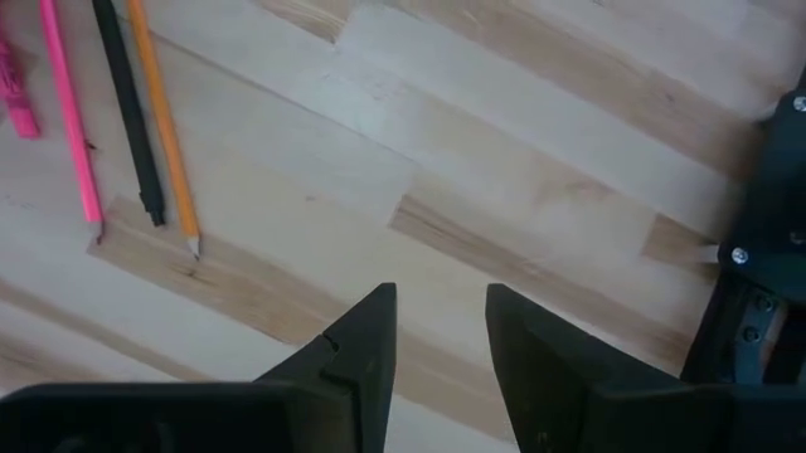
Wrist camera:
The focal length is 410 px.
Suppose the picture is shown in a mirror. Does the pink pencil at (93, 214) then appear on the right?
yes

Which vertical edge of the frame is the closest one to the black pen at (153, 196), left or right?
left

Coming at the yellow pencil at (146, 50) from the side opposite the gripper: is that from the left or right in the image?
left

